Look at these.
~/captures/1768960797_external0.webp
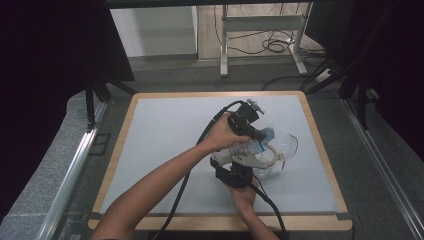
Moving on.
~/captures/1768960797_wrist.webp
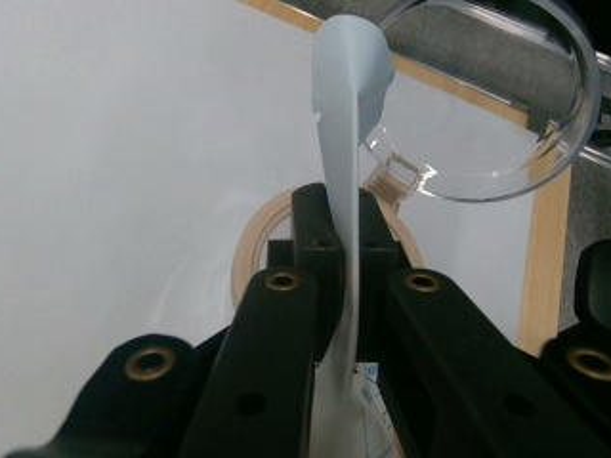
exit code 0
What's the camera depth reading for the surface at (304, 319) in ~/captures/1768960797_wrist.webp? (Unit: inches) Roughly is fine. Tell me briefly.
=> 3 inches, roughly.
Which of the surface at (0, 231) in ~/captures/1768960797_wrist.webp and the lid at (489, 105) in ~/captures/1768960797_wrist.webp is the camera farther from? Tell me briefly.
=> That would be the lid at (489, 105) in ~/captures/1768960797_wrist.webp.
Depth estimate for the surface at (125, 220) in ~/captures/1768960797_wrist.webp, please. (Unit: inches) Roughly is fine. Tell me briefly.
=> Approximately 10 inches.
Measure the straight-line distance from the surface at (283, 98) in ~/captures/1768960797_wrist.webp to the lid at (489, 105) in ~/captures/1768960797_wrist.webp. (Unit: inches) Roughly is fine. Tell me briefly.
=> I get 7 inches.
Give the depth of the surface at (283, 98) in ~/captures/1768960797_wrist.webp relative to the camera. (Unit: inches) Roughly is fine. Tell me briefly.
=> I'd estimate 12 inches.
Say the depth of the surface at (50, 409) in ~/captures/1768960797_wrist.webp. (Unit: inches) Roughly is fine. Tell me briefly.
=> The surface at (50, 409) in ~/captures/1768960797_wrist.webp sits about 8 inches away.
